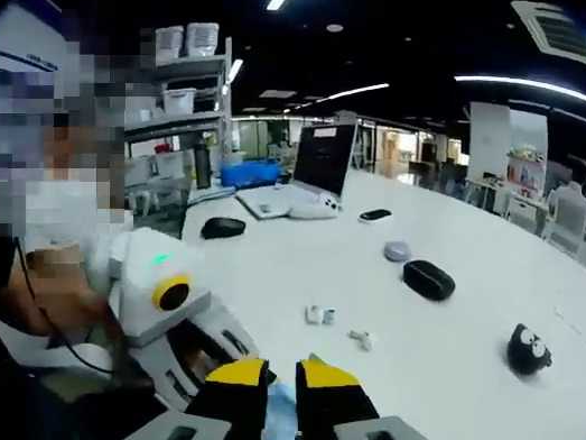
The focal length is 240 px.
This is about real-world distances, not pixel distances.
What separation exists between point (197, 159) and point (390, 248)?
3.154 feet

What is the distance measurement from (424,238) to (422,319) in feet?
0.966

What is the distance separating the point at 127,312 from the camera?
10.9cm

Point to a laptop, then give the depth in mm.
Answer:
(317, 177), 781 mm

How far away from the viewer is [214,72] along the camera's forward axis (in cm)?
195.6

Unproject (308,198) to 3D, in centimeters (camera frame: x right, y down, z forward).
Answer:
(4.8, -6.7, 72.4)

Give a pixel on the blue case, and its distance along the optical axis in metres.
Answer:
[281,415], 0.115 metres

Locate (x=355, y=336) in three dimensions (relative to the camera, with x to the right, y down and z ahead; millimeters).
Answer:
(69, 124, 228)

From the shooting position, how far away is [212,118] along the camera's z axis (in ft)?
6.426

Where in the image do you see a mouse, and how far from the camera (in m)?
[223,228], 0.490 m

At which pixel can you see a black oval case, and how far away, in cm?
(428, 280), 29.4 cm

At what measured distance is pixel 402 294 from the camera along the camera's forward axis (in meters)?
0.300

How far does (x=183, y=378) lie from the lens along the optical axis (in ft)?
0.405

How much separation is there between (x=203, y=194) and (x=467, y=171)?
521.2cm

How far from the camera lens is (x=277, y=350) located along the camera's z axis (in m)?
0.213

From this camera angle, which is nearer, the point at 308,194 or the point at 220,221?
the point at 220,221

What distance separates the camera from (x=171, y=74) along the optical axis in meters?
1.792

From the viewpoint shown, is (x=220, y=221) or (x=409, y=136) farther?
(x=409, y=136)

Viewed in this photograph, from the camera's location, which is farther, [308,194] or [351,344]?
[308,194]

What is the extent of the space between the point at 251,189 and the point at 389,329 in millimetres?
745

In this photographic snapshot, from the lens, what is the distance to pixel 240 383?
0.235 feet

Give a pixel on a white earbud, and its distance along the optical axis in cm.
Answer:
(360, 337), 22.5 cm
